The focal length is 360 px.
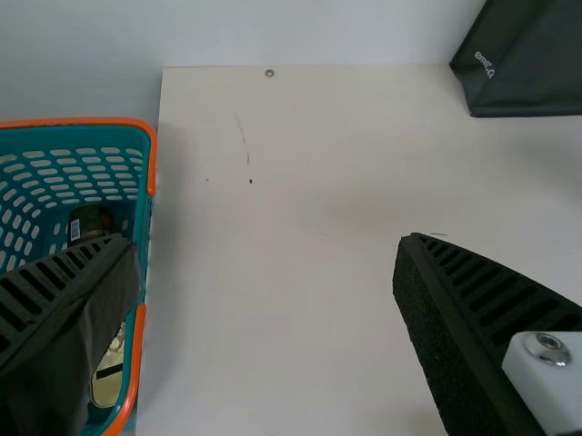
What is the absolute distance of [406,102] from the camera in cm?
57.1

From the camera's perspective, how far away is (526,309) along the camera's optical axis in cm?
7.6

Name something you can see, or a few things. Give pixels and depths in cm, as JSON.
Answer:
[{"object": "dark can", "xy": [89, 221], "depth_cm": 51.7}, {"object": "basket", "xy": [144, 209], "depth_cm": 39.2}]

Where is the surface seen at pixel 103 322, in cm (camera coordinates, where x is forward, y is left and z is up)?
(9.1, 4.8, -2.8)

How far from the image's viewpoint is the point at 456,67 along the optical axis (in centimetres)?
60.6

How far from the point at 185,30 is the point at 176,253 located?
0.33 metres

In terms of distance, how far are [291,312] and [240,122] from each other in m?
0.29

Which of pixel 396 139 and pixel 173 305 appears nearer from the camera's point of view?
pixel 173 305

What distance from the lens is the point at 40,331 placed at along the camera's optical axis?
71mm

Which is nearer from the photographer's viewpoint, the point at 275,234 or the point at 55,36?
the point at 275,234

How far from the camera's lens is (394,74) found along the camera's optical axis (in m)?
0.60

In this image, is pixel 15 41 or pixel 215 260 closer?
pixel 215 260

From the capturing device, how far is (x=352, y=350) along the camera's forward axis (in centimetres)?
39.0

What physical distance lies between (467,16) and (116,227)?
0.65 metres

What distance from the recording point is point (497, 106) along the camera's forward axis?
0.56 meters

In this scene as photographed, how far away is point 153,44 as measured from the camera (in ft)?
1.73

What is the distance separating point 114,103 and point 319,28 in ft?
1.21

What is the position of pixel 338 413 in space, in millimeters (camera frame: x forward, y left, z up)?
(360, -49, -206)
